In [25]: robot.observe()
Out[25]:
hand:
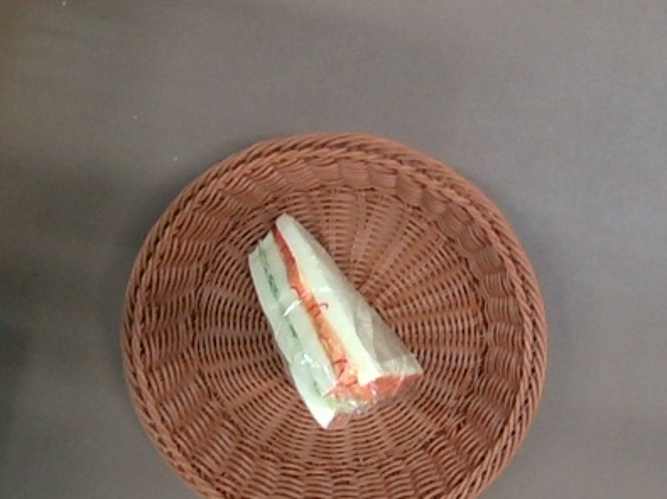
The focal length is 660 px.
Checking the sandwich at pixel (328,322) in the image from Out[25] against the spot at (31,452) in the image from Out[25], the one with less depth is the sandwich at pixel (328,322) in the image from Out[25].
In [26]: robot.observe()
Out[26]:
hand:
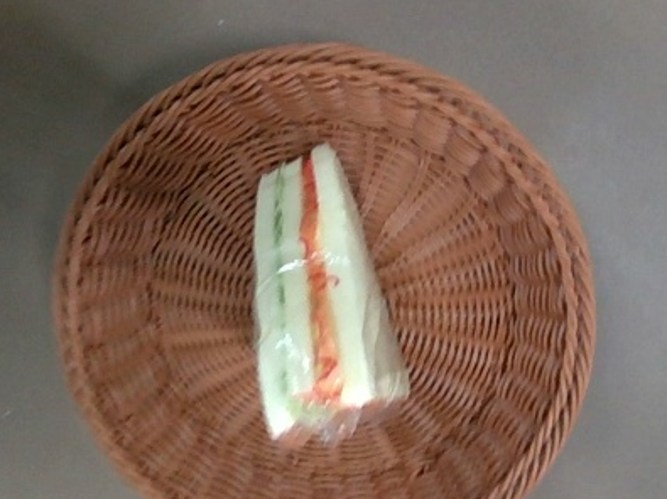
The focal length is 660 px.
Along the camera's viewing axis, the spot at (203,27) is 0.387 metres out.
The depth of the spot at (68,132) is 0.409 metres.
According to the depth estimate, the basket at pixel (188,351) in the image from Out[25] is 0.503 metres from the camera.
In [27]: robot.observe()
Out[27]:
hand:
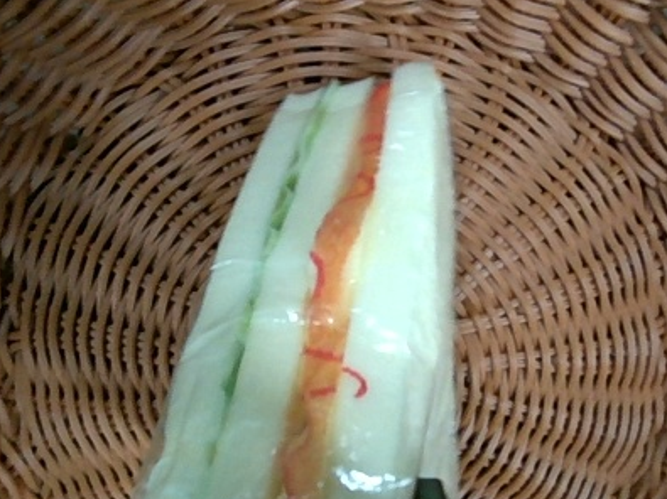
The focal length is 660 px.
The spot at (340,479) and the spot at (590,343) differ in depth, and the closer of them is the spot at (340,479).
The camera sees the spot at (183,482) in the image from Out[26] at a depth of 0.393 metres.
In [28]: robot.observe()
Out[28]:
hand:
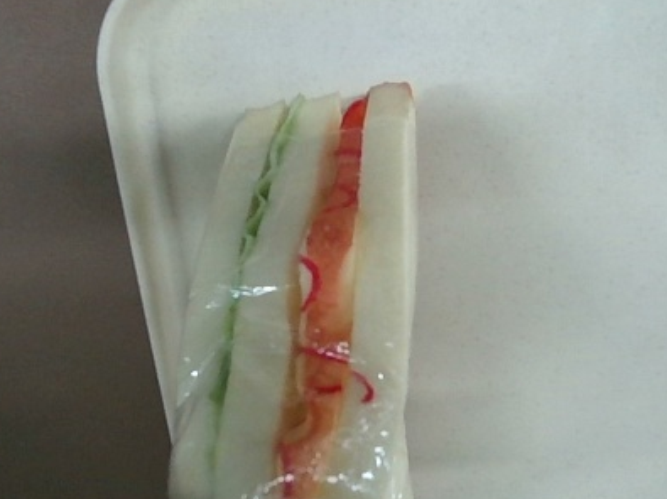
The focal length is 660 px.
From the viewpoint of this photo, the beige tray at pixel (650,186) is 0.193 metres away.
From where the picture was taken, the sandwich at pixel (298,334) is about 0.119 metres away.
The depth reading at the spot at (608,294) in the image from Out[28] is 0.204 metres.
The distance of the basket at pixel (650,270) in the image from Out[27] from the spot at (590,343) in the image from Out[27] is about 0.030 metres.
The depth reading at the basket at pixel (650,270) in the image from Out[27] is 0.202 metres.
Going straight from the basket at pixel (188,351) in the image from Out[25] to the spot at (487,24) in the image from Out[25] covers 0.327 metres.
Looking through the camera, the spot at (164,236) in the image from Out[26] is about 0.398 metres away.
